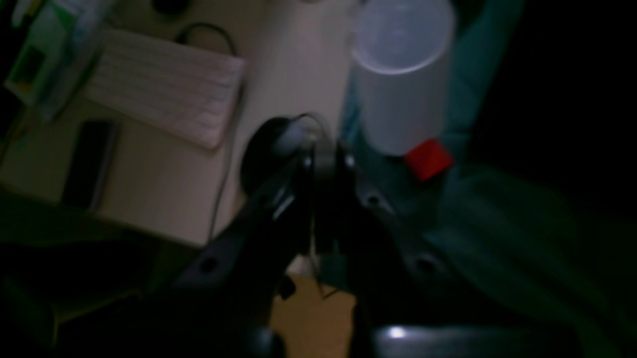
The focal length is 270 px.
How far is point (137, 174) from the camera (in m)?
0.372
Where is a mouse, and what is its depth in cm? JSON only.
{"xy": [275, 143], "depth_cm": 28.4}
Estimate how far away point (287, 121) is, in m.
0.299
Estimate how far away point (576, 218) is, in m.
0.219
